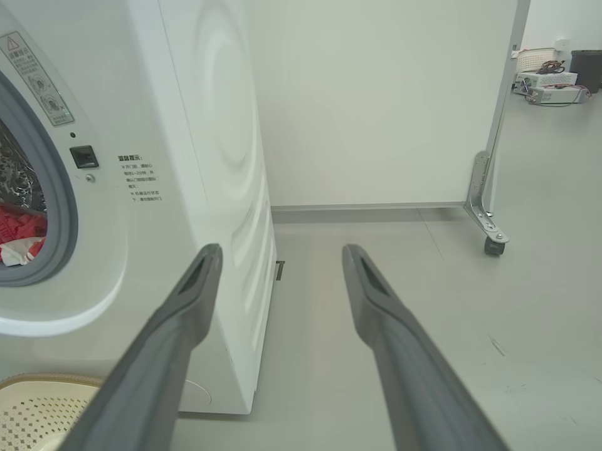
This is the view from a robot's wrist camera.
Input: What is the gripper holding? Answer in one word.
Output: Nothing
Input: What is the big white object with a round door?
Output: It is a front-loading washing machine.
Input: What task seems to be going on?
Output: Doing laundry
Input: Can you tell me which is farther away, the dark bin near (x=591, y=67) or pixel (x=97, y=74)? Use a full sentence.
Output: Between the dark bin near (x=591, y=67) and pixel (x=97, y=74), the more distant from the lens is the dark bin near (x=591, y=67).
